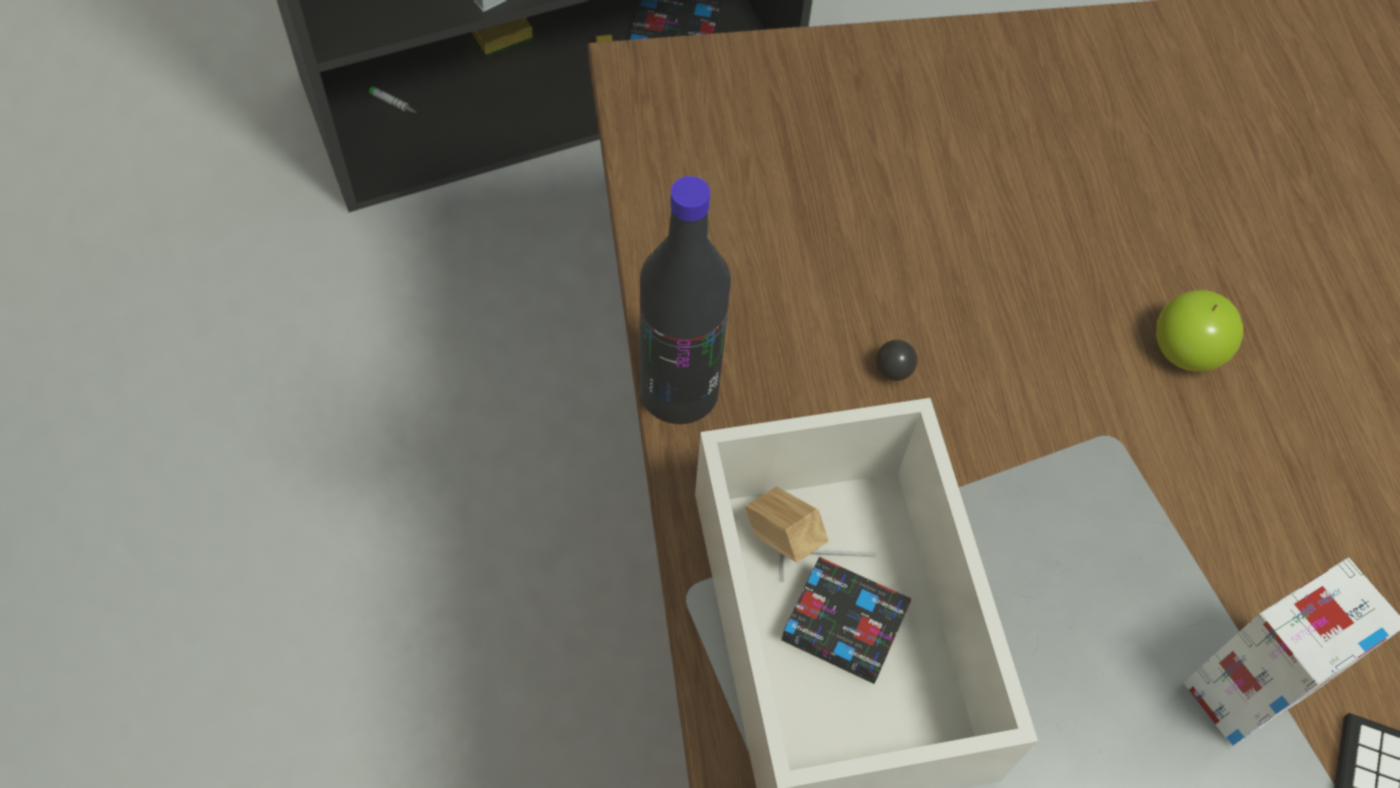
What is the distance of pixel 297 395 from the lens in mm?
2024

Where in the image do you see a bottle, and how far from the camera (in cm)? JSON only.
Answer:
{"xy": [683, 312], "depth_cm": 112.4}

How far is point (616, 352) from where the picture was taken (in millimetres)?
2085

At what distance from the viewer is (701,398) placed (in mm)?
1255

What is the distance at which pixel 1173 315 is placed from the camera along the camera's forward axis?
130.1cm

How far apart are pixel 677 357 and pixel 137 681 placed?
1034 millimetres

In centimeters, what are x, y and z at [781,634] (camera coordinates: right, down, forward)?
(7.0, 20.8, 118.4)

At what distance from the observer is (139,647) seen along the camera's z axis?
1.82 meters

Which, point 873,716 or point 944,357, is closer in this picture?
point 873,716

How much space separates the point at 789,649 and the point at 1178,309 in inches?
19.58

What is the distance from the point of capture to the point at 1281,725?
1165mm

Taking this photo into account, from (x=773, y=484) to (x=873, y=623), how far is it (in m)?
0.16

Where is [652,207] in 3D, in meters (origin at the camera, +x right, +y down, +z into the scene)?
(-0.049, -0.192, 1.412)

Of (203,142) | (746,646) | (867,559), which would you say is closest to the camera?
(746,646)

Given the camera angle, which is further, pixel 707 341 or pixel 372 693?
pixel 372 693

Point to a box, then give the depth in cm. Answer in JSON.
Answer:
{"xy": [846, 620], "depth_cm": 116.3}

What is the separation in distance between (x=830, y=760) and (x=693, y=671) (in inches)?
5.36

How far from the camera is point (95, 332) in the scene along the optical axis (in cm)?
206.4

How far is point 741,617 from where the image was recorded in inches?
41.98
